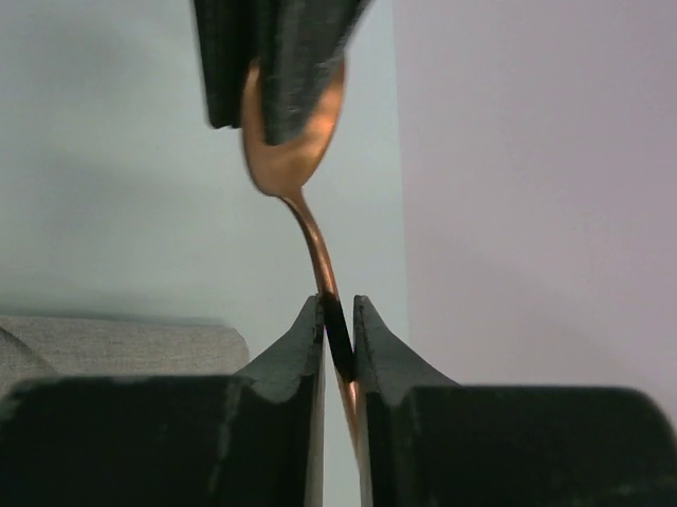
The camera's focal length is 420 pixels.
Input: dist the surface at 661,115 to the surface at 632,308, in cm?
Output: 23.6 cm
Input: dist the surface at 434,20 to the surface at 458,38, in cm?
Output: 5.1 cm
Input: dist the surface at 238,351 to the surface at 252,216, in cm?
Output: 12.3 cm
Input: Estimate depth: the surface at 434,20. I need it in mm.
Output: 623 mm
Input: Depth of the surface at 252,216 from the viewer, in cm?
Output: 36.7 cm
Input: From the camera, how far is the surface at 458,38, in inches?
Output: 23.9 in
